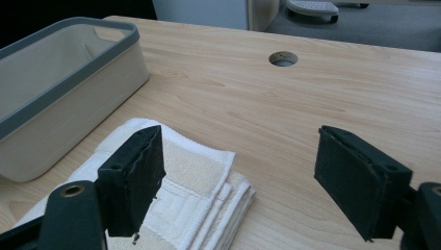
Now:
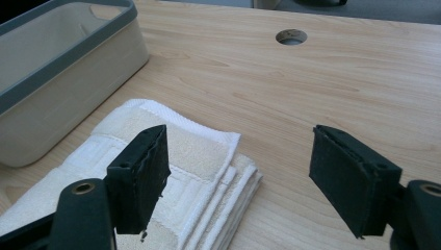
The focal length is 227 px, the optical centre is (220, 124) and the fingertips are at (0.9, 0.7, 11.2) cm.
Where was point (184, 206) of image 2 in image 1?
[183, 220]
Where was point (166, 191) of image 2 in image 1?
[166, 206]
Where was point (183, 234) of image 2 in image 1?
[182, 247]
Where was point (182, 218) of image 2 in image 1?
[181, 232]
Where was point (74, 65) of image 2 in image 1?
[80, 85]
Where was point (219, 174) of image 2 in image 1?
[216, 190]
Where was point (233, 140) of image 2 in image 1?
[229, 158]
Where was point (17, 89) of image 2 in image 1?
[26, 109]
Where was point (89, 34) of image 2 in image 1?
[94, 57]
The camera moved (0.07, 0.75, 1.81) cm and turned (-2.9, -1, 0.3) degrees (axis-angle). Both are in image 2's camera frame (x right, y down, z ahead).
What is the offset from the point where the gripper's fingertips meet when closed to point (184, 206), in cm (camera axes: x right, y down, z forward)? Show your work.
Same point in image 1: (183, 220)
Lens distortion: small
Without the rotation = (183, 220) rotated by (2.9, 1, -0.3) degrees = (188, 207)
Parallax in x = 188 − 184 = 4 px, too small to triangulate
Depth ≈ 17.0 cm
Right of the camera = (x − centre x) × depth ÷ focal length = (184 − 220) × 17.0 ÷ 227 = -2.7 cm
Down from the camera = (y − centre y) × depth ÷ focal length = (206 − 124) × 17.0 ÷ 227 = 6.1 cm
Offset = (right, down, depth) − fingertips = (-2.7, 6.1, 17.0) − (0.9, 0.7, 11.2) = (-3.6, 5.4, 5.8) cm
Between the fingers? no
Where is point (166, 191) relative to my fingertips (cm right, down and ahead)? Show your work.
Same point in image 1: (166, 206)
Lens distortion: small
Without the rotation = (166, 206) rotated by (2.9, 1, -0.3) degrees = (171, 193)
Parallax in x = 171 − 166 = 5 px, too small to triangulate
Depth ≈ 18.1 cm
Right of the camera = (x − centre x) × depth ÷ focal length = (166 − 220) × 18.1 ÷ 227 = -4.3 cm
Down from the camera = (y − centre y) × depth ÷ focal length = (191 − 124) × 18.1 ÷ 227 = 5.3 cm
Offset = (right, down, depth) − fingertips = (-4.3, 5.3, 18.1) − (0.9, 0.7, 11.2) = (-5.2, 4.6, 6.9) cm
Between the fingers? no
